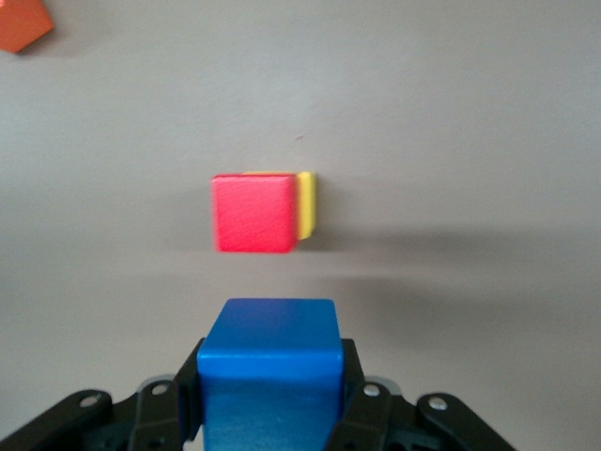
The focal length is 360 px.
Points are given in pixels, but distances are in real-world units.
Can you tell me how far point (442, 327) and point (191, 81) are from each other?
0.998ft

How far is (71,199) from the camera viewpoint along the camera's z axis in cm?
33.8

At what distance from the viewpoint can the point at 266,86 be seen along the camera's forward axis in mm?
302

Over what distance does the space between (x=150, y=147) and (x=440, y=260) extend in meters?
0.271

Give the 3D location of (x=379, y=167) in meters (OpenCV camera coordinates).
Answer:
(0.064, -0.049, 0.301)

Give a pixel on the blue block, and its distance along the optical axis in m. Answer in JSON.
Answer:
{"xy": [270, 366], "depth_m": 0.125}

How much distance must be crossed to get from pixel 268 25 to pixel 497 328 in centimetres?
31.9

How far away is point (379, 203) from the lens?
0.306 m

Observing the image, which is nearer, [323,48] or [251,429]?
[251,429]

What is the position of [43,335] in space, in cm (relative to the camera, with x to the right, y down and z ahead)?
(-26.4, 11.1, 36.6)

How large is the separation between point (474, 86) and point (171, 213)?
27.6 centimetres

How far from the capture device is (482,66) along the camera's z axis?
280 mm

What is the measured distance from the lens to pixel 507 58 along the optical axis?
27.7 centimetres

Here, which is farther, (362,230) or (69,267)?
(69,267)

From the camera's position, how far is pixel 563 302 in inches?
11.84

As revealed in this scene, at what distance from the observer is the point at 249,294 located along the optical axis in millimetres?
334

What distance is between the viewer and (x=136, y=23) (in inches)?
11.98
